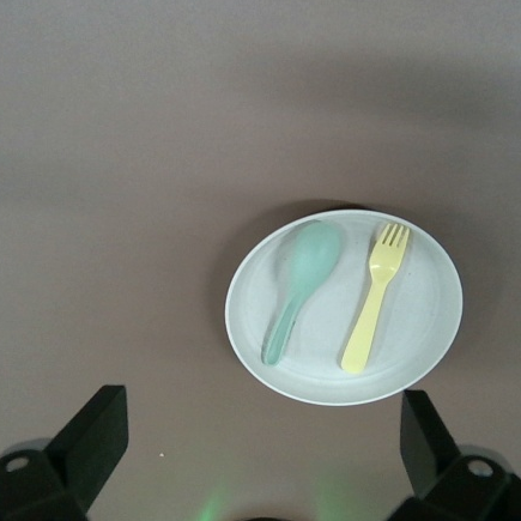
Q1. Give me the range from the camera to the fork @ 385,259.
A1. 15.1 in.

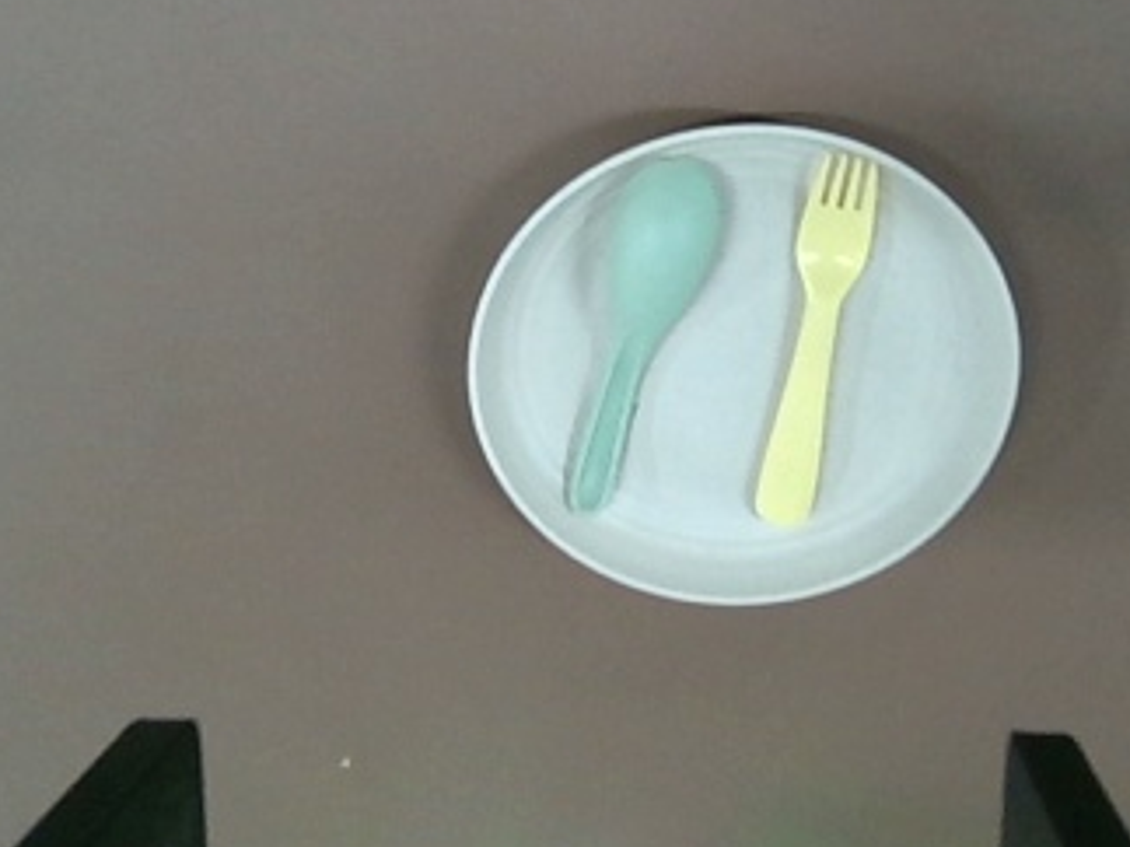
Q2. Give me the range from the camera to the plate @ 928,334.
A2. 20.0 in.

